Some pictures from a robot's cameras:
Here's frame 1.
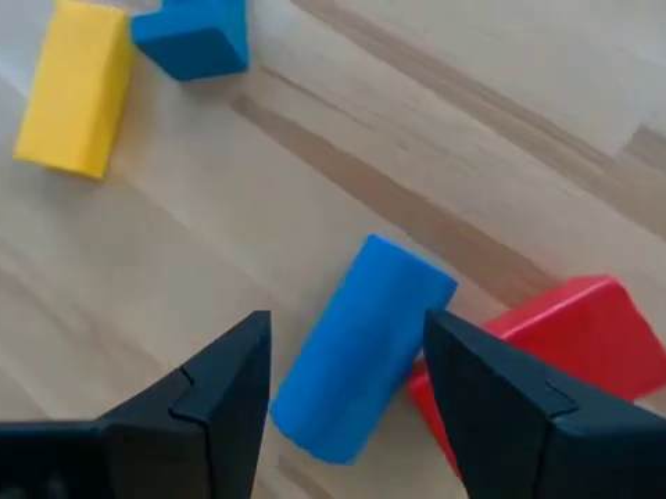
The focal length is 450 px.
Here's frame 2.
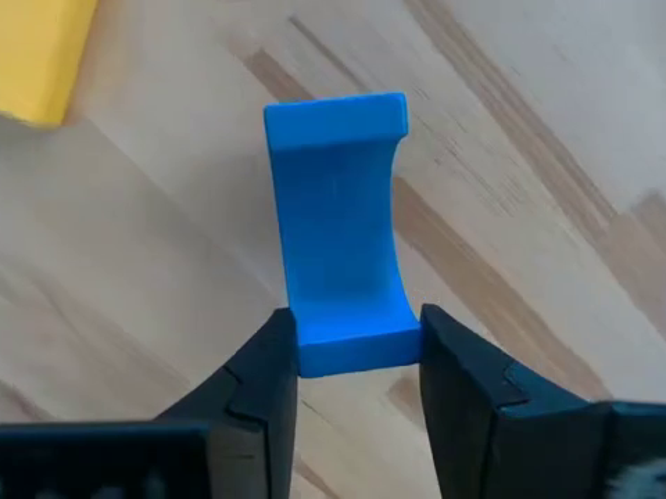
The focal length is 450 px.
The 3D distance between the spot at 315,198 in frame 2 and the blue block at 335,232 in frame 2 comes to 1 cm.
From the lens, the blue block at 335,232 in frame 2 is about 11 cm away.
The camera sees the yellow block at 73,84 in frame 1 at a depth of 16 cm.
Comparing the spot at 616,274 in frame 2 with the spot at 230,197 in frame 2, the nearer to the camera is the spot at 230,197 in frame 2.
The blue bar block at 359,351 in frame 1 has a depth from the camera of 13 cm.
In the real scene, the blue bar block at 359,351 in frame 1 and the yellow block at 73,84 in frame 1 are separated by 14 cm, point to point.
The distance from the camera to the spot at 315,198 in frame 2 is 10 cm.
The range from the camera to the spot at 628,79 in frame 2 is 14 cm.
